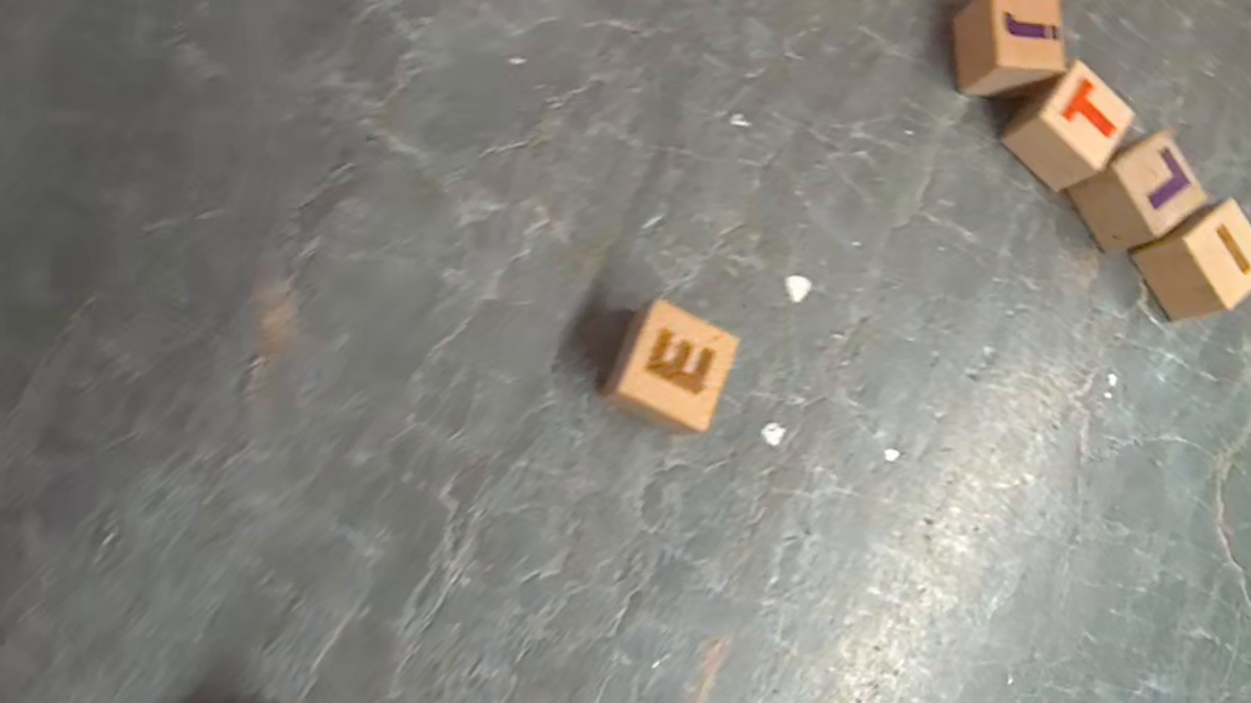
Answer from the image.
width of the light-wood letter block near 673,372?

That'd be about 3.2 cm.

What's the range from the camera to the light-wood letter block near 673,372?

Somewhere near 28.5 cm.

